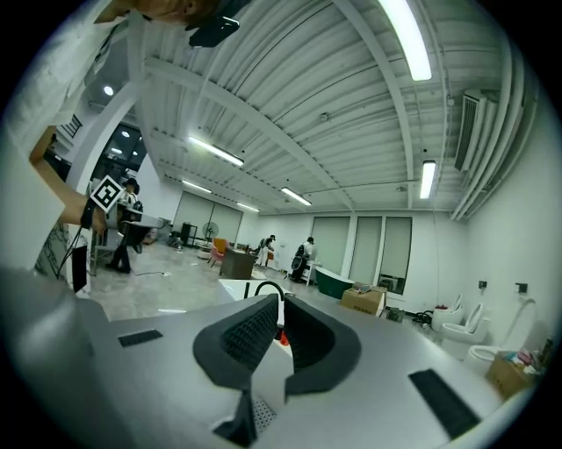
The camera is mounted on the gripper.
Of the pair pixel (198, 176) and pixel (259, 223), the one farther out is pixel (259, 223).
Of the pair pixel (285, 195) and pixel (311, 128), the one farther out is pixel (285, 195).
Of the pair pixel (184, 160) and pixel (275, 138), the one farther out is pixel (184, 160).
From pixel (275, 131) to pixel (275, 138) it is 10cm.
